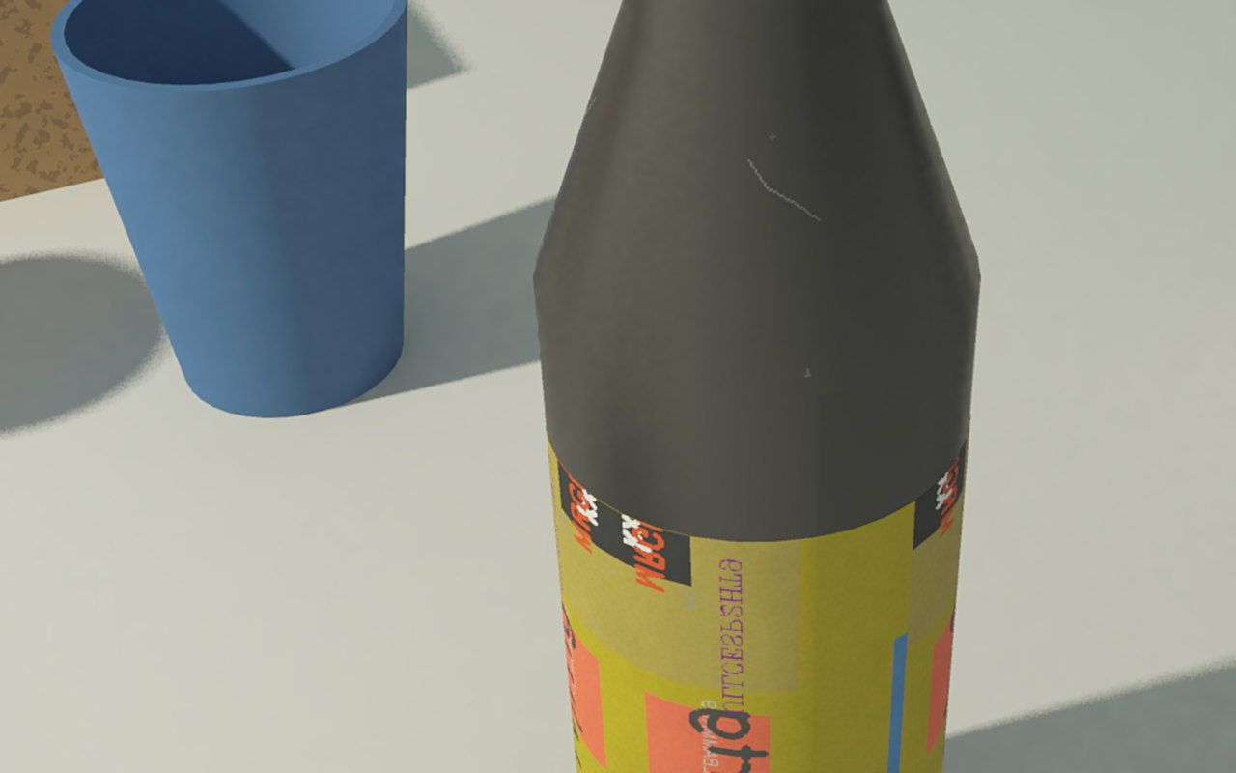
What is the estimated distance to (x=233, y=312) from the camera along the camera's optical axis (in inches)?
17.22

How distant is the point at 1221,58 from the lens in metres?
0.592

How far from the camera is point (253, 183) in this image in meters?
0.412

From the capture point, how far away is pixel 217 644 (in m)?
0.396

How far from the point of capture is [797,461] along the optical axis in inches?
9.15

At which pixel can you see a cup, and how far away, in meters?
(256,184), 0.412 meters

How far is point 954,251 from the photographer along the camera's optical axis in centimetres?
23.6

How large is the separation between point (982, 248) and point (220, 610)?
0.753 feet

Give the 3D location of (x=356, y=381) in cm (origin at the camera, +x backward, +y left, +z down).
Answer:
(-46.3, 6.5, -0.1)

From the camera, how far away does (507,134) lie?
57.4 cm

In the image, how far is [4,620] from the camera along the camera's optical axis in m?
0.406

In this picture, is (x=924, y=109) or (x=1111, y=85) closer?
(x=924, y=109)

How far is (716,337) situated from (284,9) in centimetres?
27.3

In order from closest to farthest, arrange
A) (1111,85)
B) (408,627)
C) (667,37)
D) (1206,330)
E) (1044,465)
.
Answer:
(667,37) < (408,627) < (1044,465) < (1206,330) < (1111,85)

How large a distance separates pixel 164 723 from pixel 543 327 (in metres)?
0.174

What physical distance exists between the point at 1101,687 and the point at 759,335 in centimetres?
18.2

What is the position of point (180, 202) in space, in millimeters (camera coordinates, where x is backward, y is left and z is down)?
(-416, 98, -41)

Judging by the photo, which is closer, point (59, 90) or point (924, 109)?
point (924, 109)
